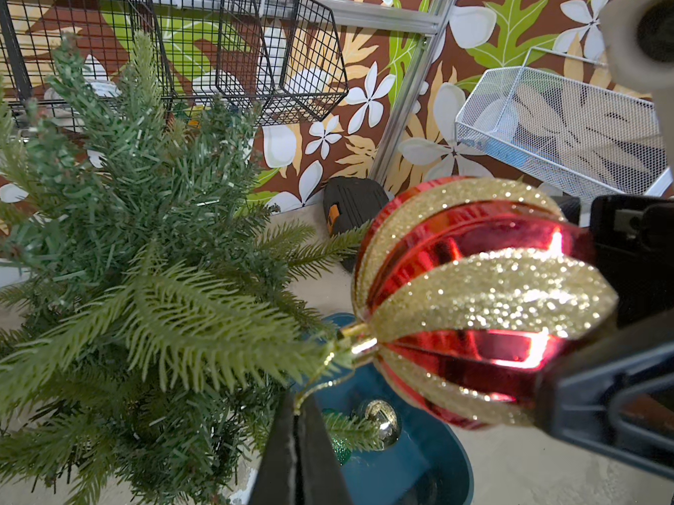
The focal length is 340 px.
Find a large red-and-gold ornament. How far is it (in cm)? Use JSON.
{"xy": [480, 291], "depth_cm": 8.2}
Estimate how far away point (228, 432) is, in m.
0.215
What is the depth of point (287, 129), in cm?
65.0
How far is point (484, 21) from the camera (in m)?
0.628
